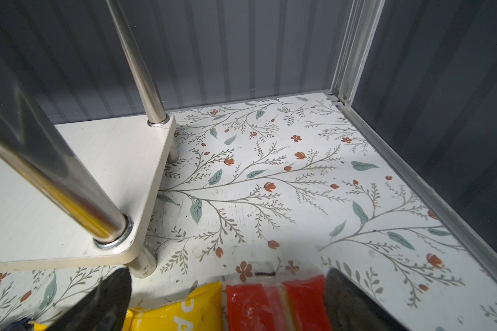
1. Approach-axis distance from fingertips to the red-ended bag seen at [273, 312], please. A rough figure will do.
1 inch.
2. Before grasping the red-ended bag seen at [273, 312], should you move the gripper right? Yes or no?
Yes.
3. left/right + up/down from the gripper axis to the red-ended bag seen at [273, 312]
Go 0.035 m right and 0.068 m down.
